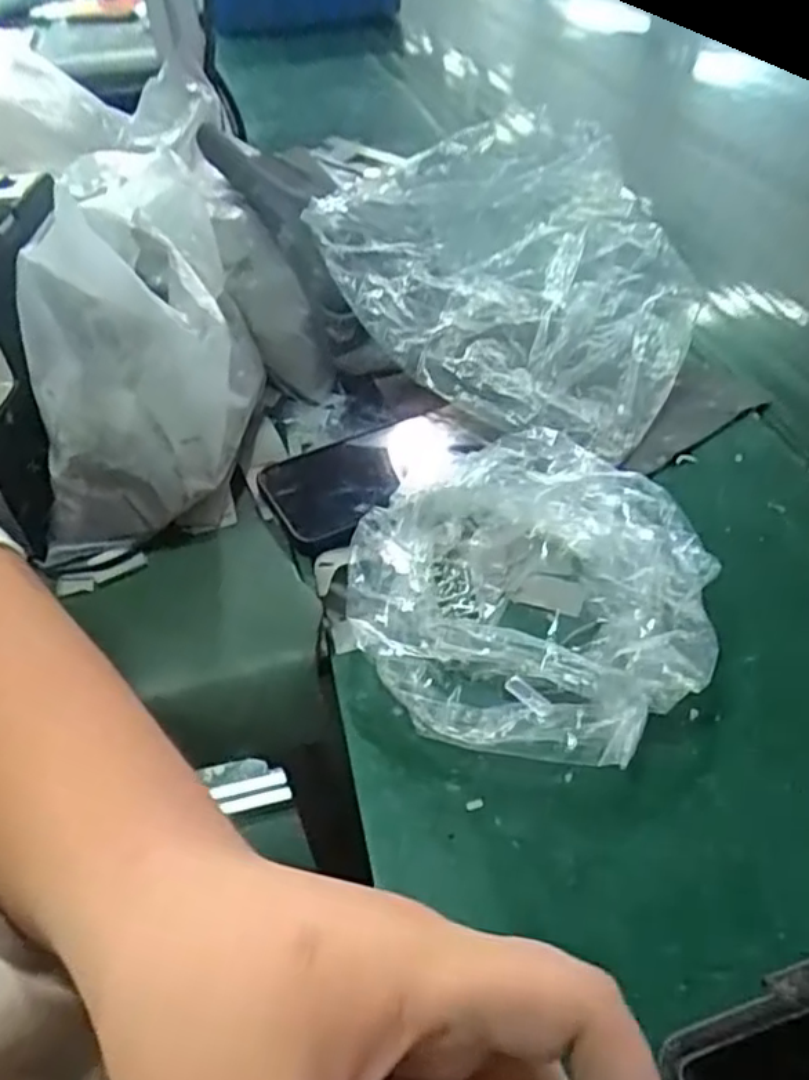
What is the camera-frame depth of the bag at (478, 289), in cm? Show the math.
Edges: (421, 152), (617, 465)
Real size across the line of sight ≈ 23.9 cm
Apparent size = sqrt((617 - 421)^2 + (465 - 152)^2) = 369 px
Focal length ≈ 800 px
Depth = focal length * real size / apparent size = 800 * 23.9 / 369 = 51.8 cm
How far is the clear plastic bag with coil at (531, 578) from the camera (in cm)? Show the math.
Edges: (346, 574), (718, 574)
Real size across the line of sight ≈ 17.2 cm
Apparent size = 718 - 346 = 372 px
Depth = focal length * real size / apparent size = 800 * 17.2 / 372 = 37.0 cm
